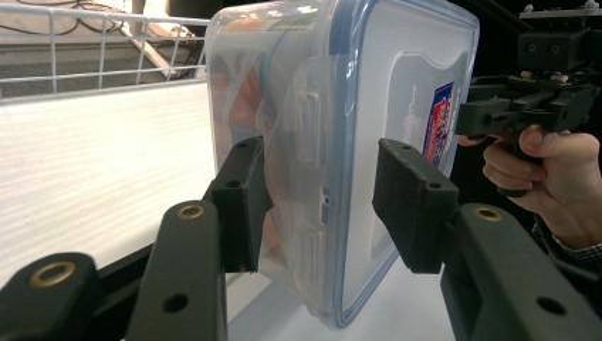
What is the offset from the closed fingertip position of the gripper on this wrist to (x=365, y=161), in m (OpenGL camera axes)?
(0.020, 0.006, -0.030)

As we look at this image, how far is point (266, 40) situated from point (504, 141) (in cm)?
27.0

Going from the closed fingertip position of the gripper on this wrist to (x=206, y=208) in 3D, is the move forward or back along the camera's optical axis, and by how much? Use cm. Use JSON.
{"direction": "back", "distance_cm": 3.3}

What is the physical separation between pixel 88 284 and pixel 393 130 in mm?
150

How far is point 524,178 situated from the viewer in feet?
0.952

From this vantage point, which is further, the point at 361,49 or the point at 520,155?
the point at 520,155

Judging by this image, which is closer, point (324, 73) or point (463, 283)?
point (463, 283)

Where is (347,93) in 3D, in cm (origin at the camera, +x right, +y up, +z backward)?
(1.5, 2.6, -10.4)

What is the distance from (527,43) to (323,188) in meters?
0.262

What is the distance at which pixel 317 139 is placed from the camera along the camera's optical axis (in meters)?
0.120

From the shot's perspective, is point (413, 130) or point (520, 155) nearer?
point (413, 130)

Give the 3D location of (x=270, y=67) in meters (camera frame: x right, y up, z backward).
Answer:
(-0.013, 0.044, -0.132)

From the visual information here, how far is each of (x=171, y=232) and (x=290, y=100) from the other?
0.077 meters

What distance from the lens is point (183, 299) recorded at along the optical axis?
5.4cm

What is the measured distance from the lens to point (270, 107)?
0.140 metres

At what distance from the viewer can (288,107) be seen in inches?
5.10

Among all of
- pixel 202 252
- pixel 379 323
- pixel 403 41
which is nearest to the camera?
pixel 202 252

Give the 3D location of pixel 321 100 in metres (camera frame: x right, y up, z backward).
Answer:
(0.007, 0.026, -0.112)

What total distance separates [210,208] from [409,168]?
0.190 feet

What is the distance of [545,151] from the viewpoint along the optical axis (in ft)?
0.825

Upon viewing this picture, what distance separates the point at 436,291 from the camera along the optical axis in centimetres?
51.5

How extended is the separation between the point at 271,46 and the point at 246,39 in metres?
0.019

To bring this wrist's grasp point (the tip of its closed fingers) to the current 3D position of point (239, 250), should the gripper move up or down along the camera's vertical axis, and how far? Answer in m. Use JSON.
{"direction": "down", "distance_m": 0.021}

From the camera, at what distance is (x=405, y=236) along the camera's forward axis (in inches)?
3.64

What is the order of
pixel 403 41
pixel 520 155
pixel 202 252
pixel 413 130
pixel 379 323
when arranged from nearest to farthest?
pixel 202 252 → pixel 403 41 → pixel 413 130 → pixel 520 155 → pixel 379 323

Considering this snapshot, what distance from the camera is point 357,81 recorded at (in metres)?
0.106

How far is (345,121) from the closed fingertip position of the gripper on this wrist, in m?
0.020
